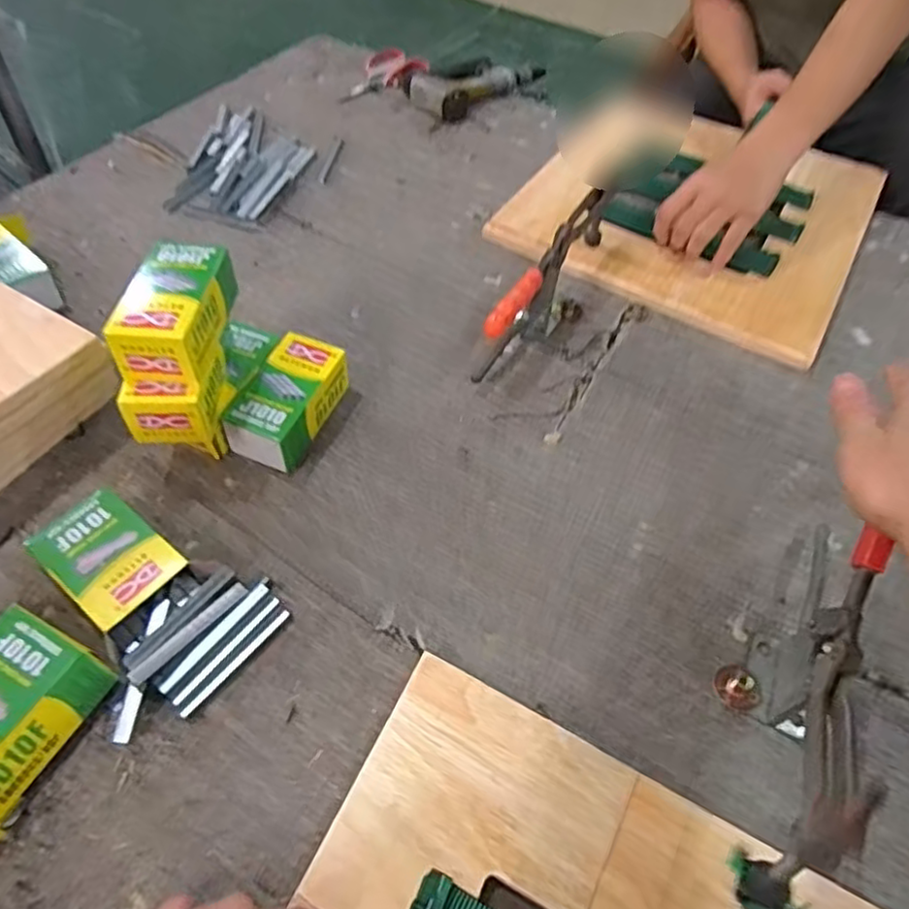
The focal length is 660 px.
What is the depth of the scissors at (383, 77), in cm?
108.3
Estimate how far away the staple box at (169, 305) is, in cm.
54.7
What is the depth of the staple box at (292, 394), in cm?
62.0
